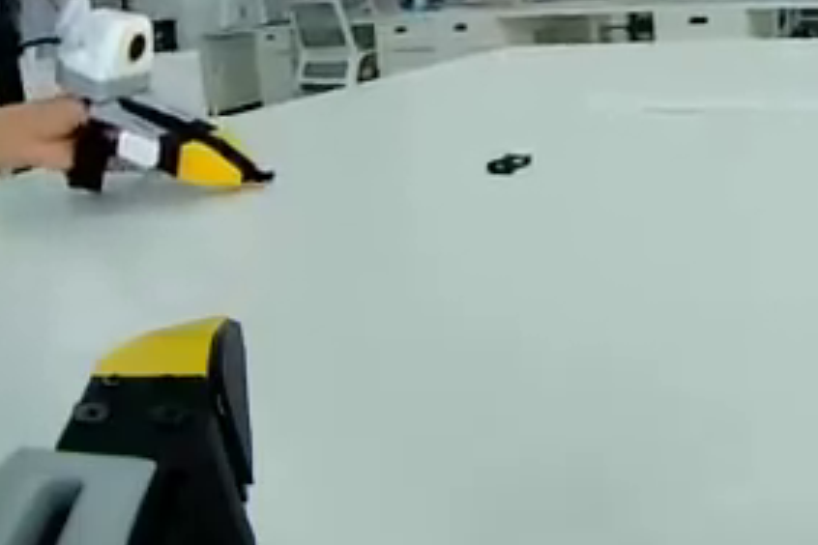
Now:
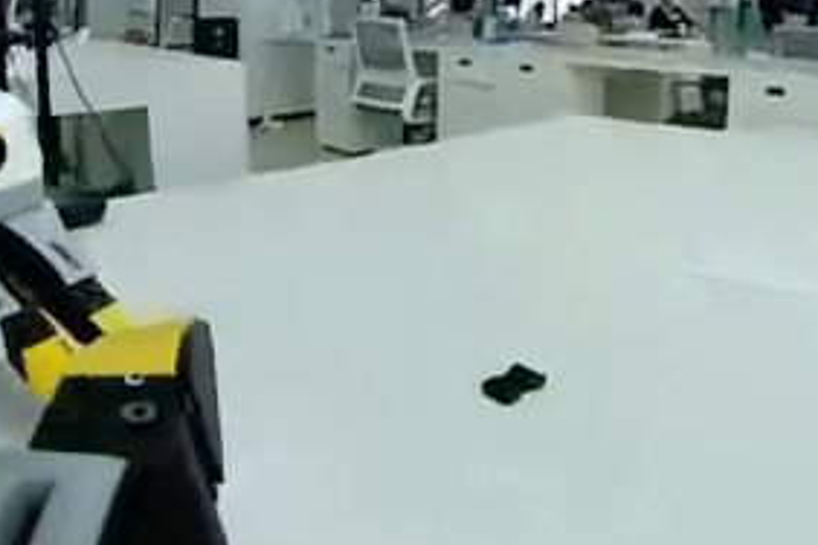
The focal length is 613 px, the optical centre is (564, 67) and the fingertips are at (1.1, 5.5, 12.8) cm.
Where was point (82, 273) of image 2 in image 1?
[193, 117]
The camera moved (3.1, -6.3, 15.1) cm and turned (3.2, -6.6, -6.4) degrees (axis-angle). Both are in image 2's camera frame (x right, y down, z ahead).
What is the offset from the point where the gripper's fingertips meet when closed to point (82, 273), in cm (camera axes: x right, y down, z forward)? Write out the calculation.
Same point in image 1: (193, 117)
Lens distortion: too large to triangulate
Estimated depth ~ 21.4 cm
Right of the camera ~ -23.2 cm
Down from the camera ~ 10.0 cm
From the fingertips = (right, down, depth) - fingertips = (-23.2, 10.0, 21.4) - (1.1, 5.5, 12.8) = (-24.3, 4.5, 8.6) cm
Between the fingers? no
